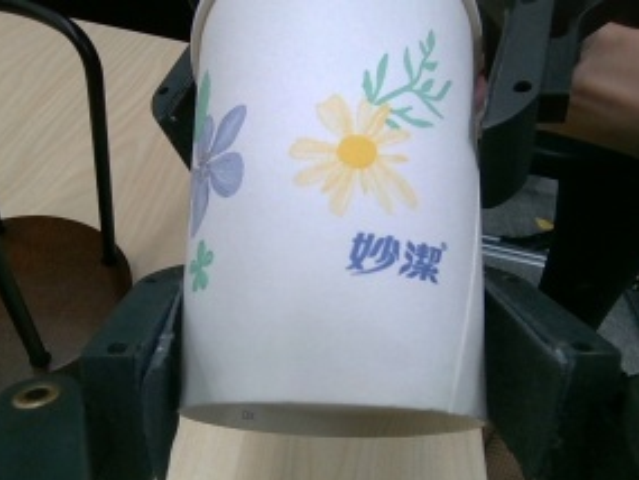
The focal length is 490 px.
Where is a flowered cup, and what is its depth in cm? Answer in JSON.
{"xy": [330, 330], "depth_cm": 7.2}
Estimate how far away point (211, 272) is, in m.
0.081
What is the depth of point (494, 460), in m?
0.286
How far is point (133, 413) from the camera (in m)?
0.069
